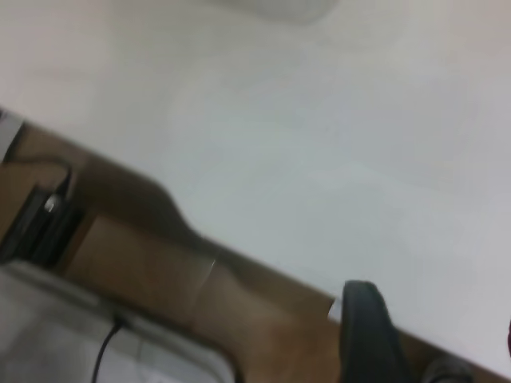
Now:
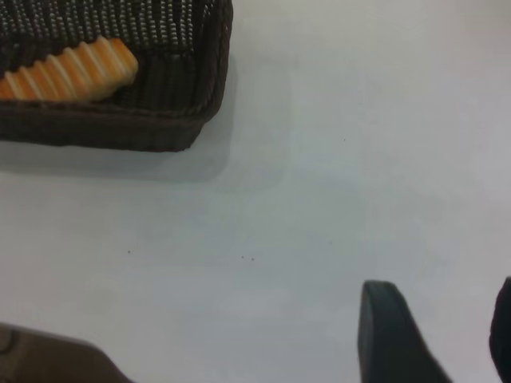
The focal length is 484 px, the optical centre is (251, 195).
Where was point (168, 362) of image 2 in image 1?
[232, 220]
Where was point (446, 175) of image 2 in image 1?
out of view
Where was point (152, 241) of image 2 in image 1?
[234, 89]
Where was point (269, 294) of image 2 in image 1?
[349, 173]
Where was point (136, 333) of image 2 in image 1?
[205, 184]
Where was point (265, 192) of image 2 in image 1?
[372, 55]
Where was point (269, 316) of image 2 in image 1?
[344, 197]
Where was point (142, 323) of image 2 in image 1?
[212, 176]
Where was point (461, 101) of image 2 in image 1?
out of view
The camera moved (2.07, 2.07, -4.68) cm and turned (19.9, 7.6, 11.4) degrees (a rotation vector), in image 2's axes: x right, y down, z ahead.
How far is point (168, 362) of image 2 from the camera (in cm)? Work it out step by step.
In image 1: (232, 220)
Lens distortion: small
Corrected for the turn = (232, 220) rotated by (-19.9, -7.6, -11.4) degrees = (186, 410)
Parallax in y = 410 - 362 = 48 px
Pixels from centre = 410 - 195 = 215 px
Depth = (focal length · move down - pixels from centre · move ahead) / parallax = (484 · 2.07 - 215 · (-4.68)) / 48 = (1001.88 - (-1006.2)) / 48 = 2008.08 / 48 = 41.8 cm
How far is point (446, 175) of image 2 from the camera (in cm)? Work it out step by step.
In image 1: out of view, so can't triangulate
Depth by eye ≈ 51.7 cm
